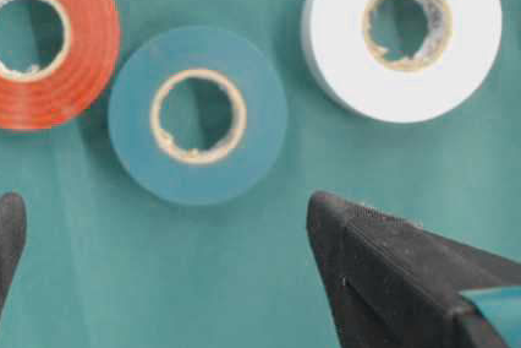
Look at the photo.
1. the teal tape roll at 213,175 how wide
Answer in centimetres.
~7.0 centimetres
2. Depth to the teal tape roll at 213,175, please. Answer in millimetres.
~312 millimetres
